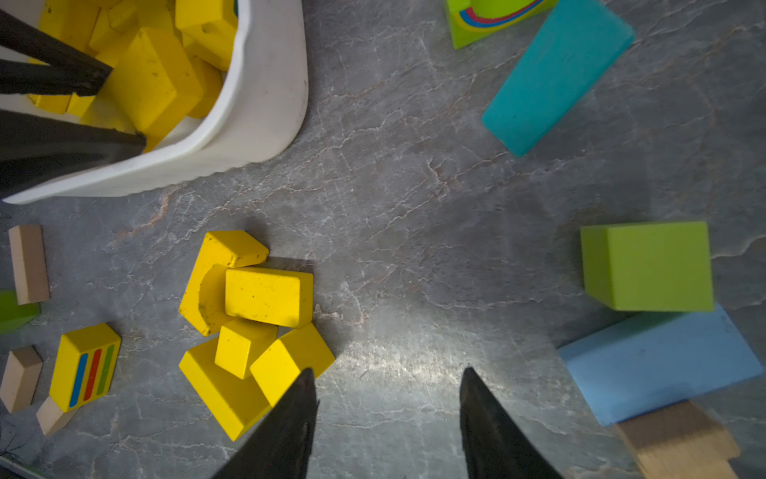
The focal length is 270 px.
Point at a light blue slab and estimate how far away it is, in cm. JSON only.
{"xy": [583, 37], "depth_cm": 10.0}
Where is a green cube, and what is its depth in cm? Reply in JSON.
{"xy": [644, 262], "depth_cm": 9.9}
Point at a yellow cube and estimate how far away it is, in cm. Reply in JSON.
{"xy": [299, 351], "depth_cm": 15.5}
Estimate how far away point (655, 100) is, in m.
0.121
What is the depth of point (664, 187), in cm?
12.0
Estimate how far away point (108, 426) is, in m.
0.252
